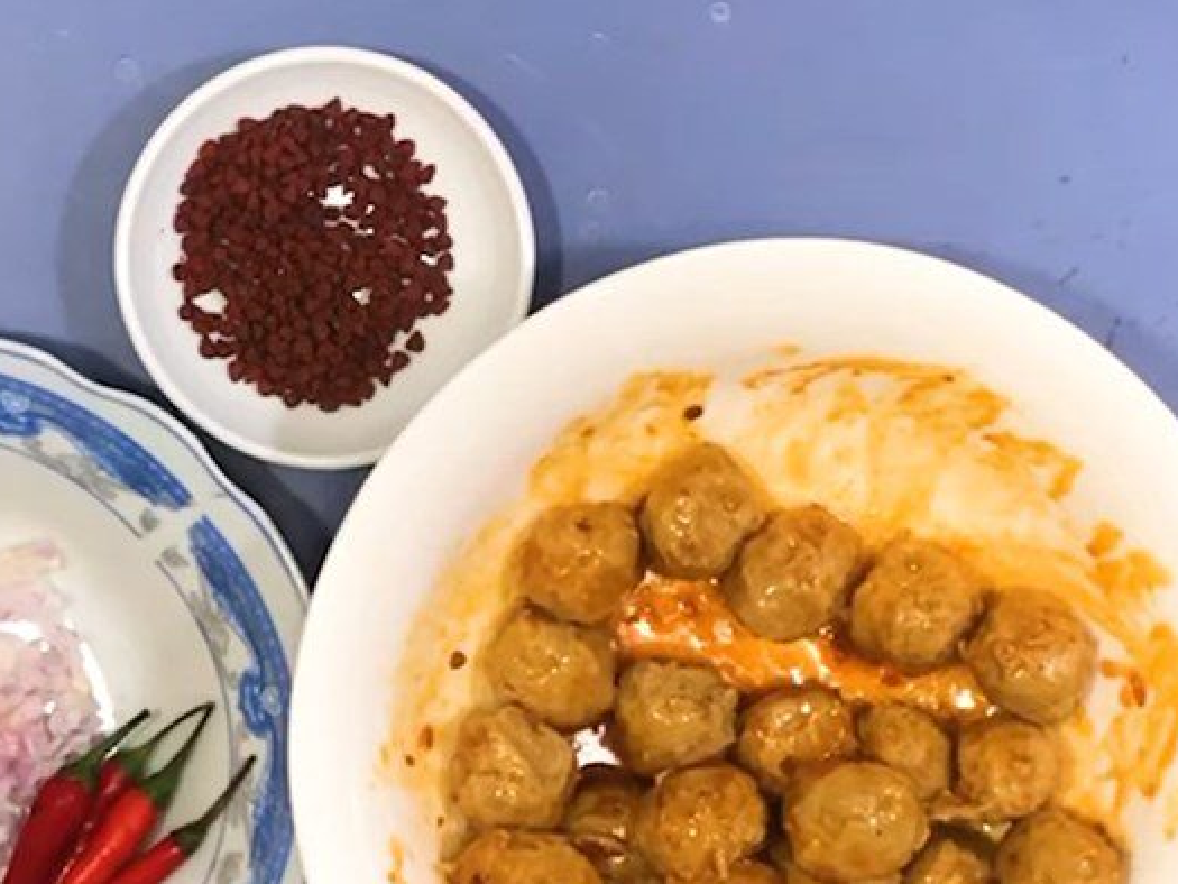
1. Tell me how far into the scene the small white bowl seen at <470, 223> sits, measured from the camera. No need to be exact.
The camera is 596 millimeters from the small white bowl seen at <470, 223>.
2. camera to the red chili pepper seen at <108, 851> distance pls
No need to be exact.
Close to 602 millimeters.
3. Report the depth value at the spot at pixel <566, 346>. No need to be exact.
Close to 552 millimeters.
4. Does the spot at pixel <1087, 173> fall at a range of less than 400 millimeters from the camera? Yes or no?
no
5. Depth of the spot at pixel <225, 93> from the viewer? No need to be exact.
586 millimeters or so.
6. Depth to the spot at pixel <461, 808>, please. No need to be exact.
580 millimeters, roughly.
